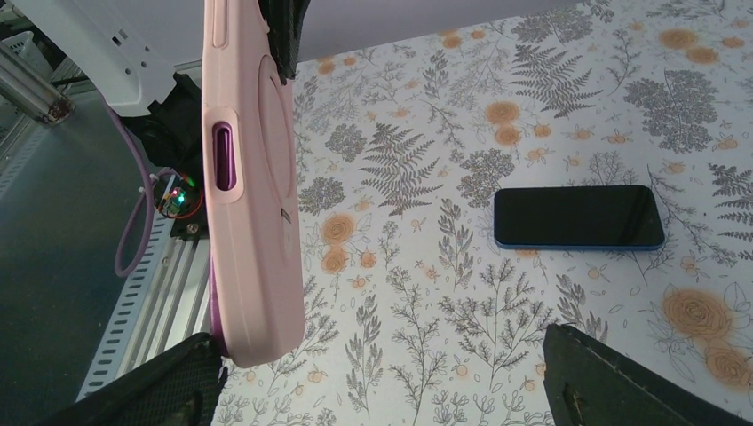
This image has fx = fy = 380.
Which horizontal and vertical shift centers the end effector on the pink case at [247, 114]?
3.9 cm to the left and 5.2 cm up to line up with the pink case at [247, 114].
Which way, and how far, should the hand shift sideways to be centered on the dark phone at [579, 217]?
Looks like 18.7 cm to the right.
Along the viewing direction, how far away is the dark phone at [579, 217]?
Somewhere near 37.0 cm.
